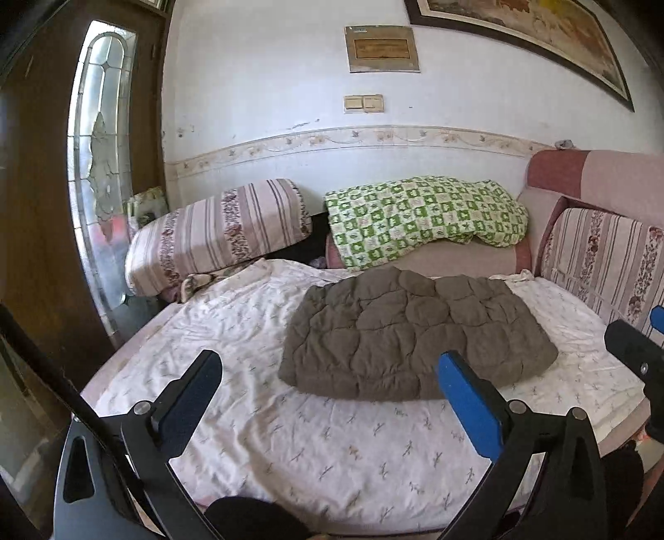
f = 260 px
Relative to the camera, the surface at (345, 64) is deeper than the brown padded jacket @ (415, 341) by 0.460 meters.
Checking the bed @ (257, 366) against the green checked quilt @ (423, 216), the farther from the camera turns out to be the green checked quilt.
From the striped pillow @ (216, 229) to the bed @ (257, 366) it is 0.569 meters.
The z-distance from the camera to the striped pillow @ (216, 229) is 0.845 meters.
